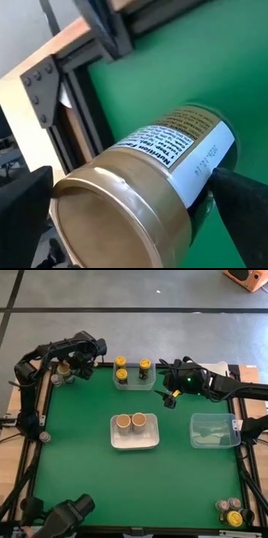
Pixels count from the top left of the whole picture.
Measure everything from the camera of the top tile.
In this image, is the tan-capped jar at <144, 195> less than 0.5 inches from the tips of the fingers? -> no
